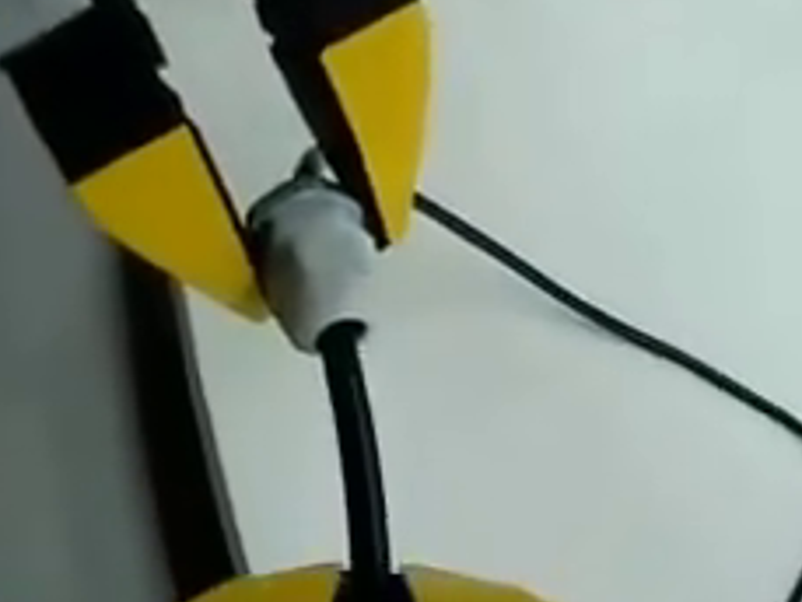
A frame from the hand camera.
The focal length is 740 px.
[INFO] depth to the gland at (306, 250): 0.123 m
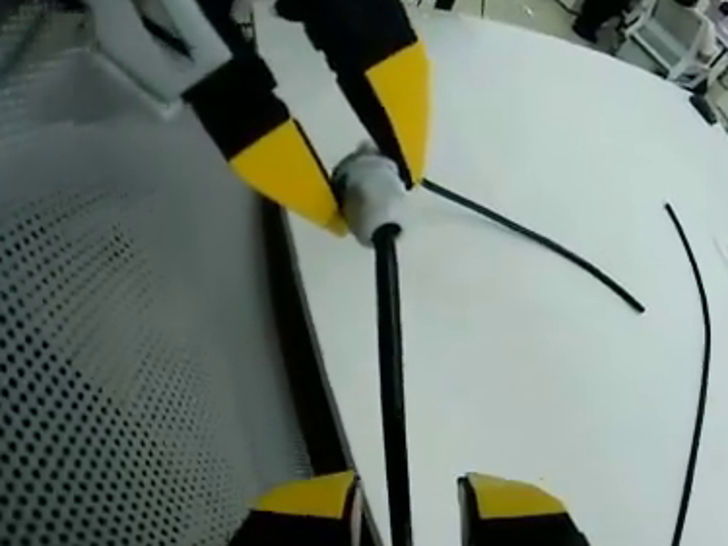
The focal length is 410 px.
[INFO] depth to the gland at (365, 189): 0.110 m
